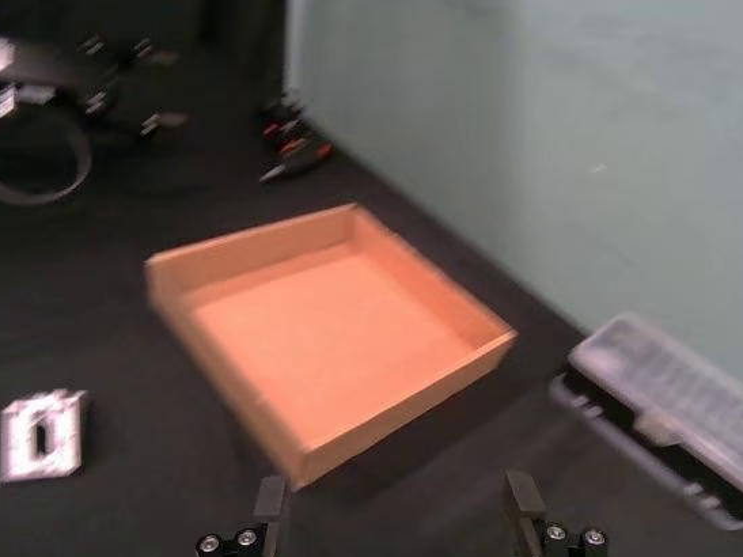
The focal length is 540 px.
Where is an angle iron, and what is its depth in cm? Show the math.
Location: (46, 434)
Edge pixels: (42, 393), (42, 478)
Size in pixels = 478 - 393 = 85 px
Real size ≈ 4.7 cm
Distance from the camera = focal length × real size / size in pixels = 540 × 4.7 / 85 = 29.9 cm
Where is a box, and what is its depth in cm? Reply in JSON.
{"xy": [398, 412], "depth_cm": 35.5}
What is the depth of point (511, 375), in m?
0.444
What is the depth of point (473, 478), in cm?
35.9
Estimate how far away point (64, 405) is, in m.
0.300
